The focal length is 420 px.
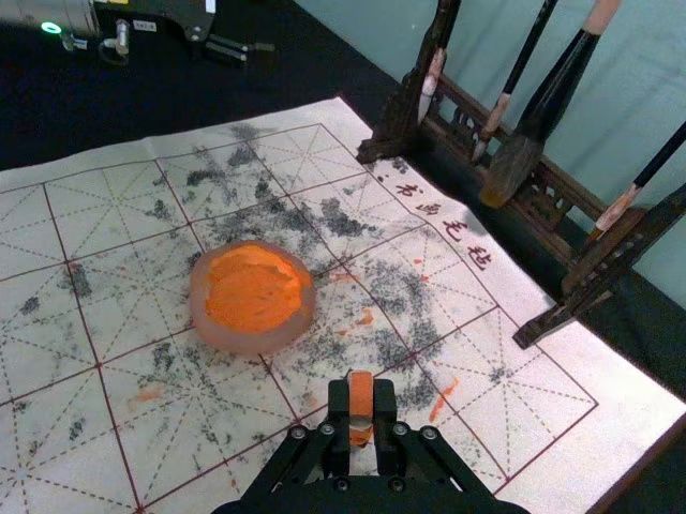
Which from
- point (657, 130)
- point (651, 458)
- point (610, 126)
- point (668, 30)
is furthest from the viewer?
point (610, 126)

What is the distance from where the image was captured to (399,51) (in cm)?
58.9

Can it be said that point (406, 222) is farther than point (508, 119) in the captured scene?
No

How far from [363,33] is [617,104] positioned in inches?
15.35

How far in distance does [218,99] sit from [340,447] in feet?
1.577

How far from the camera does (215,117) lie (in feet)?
1.598

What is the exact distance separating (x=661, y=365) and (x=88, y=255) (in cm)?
47.1

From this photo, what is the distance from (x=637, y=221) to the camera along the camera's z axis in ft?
0.895

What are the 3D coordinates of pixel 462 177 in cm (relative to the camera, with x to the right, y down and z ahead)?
(13.6, -8.9, 47.0)

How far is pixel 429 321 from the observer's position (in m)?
0.337

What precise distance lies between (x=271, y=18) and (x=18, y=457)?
682 mm

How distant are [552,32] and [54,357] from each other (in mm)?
512

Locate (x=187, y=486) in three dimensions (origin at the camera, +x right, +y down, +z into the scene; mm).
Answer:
(-88, 133, 241)

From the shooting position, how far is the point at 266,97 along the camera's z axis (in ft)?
1.733

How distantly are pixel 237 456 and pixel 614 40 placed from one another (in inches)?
17.75

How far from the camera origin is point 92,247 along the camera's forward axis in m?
0.344

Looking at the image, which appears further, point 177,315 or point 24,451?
point 177,315

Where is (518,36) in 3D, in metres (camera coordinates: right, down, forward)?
(0.188, -0.234, 0.443)

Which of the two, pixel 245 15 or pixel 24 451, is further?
pixel 245 15

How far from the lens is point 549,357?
1.087ft

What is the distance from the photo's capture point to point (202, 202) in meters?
0.393

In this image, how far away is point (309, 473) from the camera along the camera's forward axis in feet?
0.385

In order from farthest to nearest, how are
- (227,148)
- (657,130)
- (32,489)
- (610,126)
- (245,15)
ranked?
(245,15)
(227,148)
(610,126)
(657,130)
(32,489)
